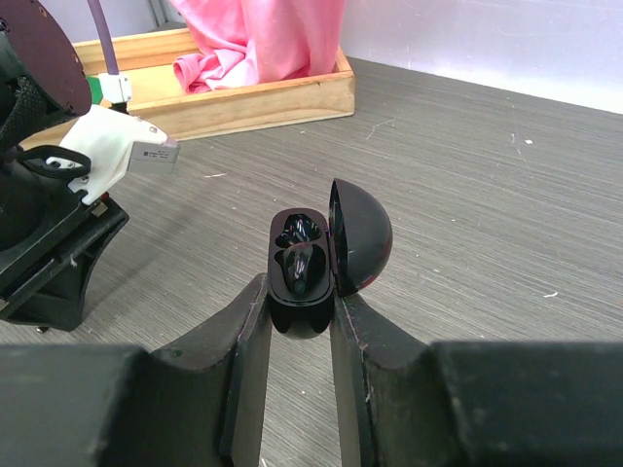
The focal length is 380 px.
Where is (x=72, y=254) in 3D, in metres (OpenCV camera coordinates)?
(-0.151, 0.011, 0.245)

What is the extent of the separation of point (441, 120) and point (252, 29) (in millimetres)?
246

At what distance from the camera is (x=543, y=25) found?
0.46 m

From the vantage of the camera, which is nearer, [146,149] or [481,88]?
[146,149]

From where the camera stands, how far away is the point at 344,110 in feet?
1.57

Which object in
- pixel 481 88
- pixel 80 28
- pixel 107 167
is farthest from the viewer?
pixel 80 28

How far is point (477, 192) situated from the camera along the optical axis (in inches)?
14.99

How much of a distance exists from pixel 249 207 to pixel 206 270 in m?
0.08

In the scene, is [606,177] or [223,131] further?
[223,131]

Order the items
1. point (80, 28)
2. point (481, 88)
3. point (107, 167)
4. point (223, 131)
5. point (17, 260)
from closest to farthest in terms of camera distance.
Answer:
1. point (17, 260)
2. point (107, 167)
3. point (223, 131)
4. point (481, 88)
5. point (80, 28)

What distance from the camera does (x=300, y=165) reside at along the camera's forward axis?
42.7 centimetres

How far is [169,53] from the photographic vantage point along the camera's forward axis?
0.60m

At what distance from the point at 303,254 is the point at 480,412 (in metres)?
0.09

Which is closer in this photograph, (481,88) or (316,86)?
(316,86)

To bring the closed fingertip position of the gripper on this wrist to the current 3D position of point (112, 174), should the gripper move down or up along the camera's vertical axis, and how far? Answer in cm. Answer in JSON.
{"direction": "up", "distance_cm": 5.8}

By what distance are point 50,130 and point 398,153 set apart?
0.40 meters

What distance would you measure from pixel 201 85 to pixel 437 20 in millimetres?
340

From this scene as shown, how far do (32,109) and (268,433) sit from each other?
220mm

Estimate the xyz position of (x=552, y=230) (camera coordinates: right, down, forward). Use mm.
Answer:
(222, -7, 341)

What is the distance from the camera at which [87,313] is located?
0.32 meters

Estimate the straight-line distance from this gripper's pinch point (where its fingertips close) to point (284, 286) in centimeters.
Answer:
3.3

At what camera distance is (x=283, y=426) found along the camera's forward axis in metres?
0.25

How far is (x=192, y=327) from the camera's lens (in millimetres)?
301

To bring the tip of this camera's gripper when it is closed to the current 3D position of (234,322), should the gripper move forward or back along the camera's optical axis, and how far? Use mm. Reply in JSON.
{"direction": "back", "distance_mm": 54}

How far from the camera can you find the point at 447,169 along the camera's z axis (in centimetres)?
40.6

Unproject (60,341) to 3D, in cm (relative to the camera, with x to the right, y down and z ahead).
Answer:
(-19.5, 8.2, 30.1)

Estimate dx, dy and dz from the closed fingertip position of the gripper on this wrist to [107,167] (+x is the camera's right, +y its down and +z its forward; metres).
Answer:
(-0.125, -0.063, 0.093)
